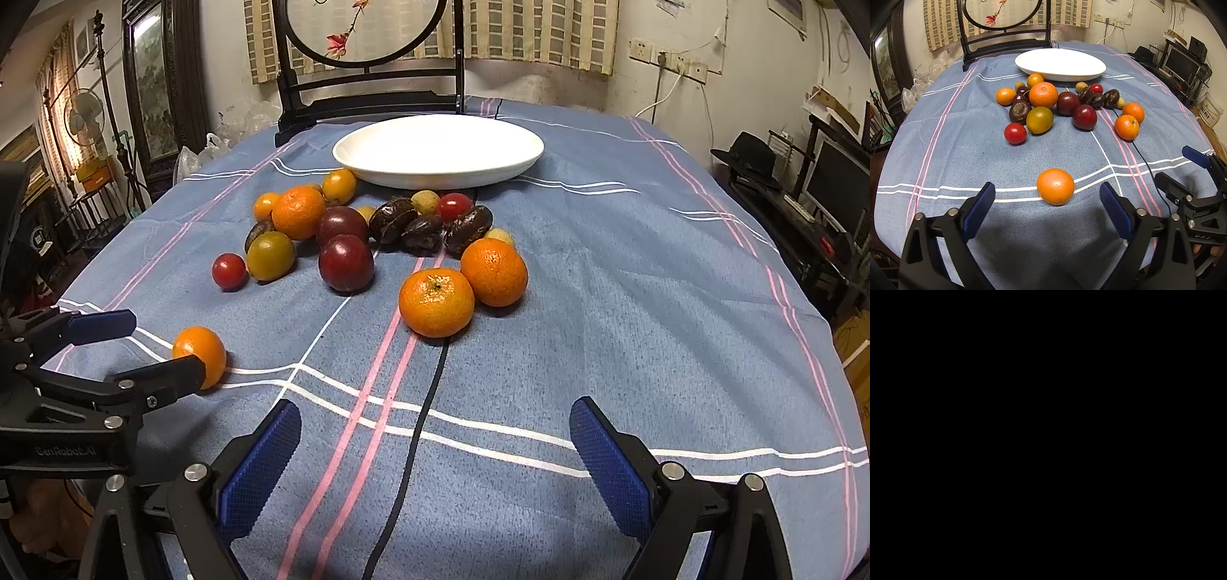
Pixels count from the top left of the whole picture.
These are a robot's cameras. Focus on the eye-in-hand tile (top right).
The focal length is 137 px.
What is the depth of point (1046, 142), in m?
0.191
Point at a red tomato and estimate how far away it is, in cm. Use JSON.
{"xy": [1015, 133], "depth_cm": 17.5}
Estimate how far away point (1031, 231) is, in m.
0.120
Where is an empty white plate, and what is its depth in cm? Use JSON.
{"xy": [1059, 64], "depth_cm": 36.3}
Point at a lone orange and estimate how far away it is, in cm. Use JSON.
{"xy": [1055, 186], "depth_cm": 12.3}
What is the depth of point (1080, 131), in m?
0.204
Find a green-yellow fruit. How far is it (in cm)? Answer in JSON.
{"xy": [1039, 119], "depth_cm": 18.2}
